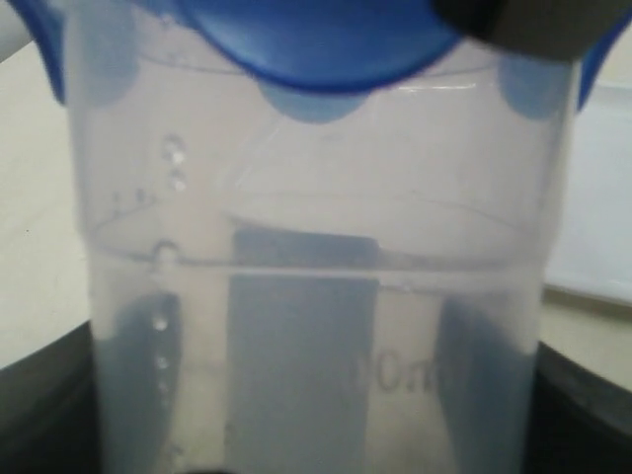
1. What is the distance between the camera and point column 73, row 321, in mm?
~220 mm.
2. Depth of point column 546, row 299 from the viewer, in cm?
~21.4 cm.
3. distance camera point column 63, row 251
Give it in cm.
~25.2 cm.
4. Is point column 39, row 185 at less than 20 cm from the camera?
Nope.
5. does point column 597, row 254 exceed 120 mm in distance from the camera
Yep.
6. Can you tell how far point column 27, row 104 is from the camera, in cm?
~36.4 cm.
